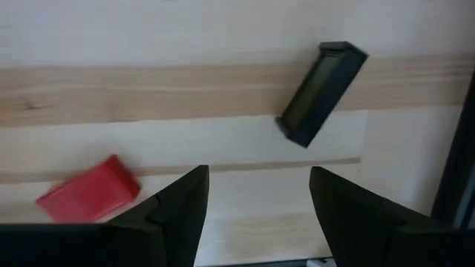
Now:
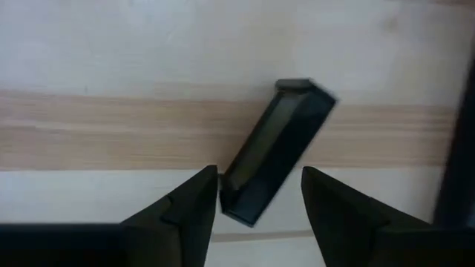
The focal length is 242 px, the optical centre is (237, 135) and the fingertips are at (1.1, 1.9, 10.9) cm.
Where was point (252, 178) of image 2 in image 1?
[303, 118]
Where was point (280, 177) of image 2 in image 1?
[322, 117]
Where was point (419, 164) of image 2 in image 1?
[440, 104]
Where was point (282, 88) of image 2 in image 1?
[324, 49]
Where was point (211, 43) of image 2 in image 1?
[269, 18]
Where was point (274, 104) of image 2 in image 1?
[318, 62]
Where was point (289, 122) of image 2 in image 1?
[329, 77]
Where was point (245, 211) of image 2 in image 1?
[300, 139]
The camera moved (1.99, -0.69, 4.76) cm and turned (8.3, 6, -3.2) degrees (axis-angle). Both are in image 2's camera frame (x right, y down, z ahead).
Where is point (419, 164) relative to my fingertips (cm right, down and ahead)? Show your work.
Same point in image 1: (440, 104)
Lens distortion: small
With the camera's turn undone = (440, 104) rotated by (-8.3, -6, 3.2) degrees = (400, 150)
Disparity in x = 400 − 419 = -19 px
Pixels from centre = 400 − 237 = 163 px
Depth = (focal length × move right − pixels from centre × move ahead) ÷ disparity = (242 × 1.99 − 163 × 4.76) ÷ (-19) = (481.58 − 775.88) ÷ (-19) = -294.3 ÷ (-19) = 15.5 cm
Right of the camera = (x − centre x) × depth ÷ focal length = (419 − 237) × 15.5 ÷ 242 = 11.7 cm
Down from the camera = (y − centre y) × depth ÷ focal length = (164 − 135) × 15.5 ÷ 242 = 1.9 cm
Offset = (right, down, depth) − fingertips = (11.7, 1.9, 15.5) − (1.1, 1.9, 10.9) = (10.6, 0.0, 4.6) cm
Would the fingertips close on that exact spot? no
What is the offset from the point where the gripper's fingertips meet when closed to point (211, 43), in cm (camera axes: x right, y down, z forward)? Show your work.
Same point in image 1: (269, 18)
Lens distortion: small
With the camera's turn undone = (269, 18) rotated by (-8.3, -6, 3.2) degrees = (247, 61)
Disparity in x = 247 − 211 = 36 px
Pixels from centre = 247 − 237 = 10 px
Depth = (focal length × move right − pixels from centre × move ahead) ÷ disparity = (242 × 1.99 − 10 × 4.76) ÷ 36 = (481.58 − 47.6) ÷ 36 = 433.98 ÷ 36 = 12.1 cm
Right of the camera = (x − centre x) × depth ÷ focal length = (211 − 237) × 12.1 ÷ 242 = -1.3 cm
Down from the camera = (y − centre y) × depth ÷ focal length = (43 − 135) × 12.1 ÷ 242 = -4.6 cm
Offset = (right, down, depth) − fingertips = (-1.3, -4.6, 12.1) − (1.1, 1.9, 10.9) = (-2.4, -6.5, 1.2) cm
Would the fingertips close on that exact spot? no
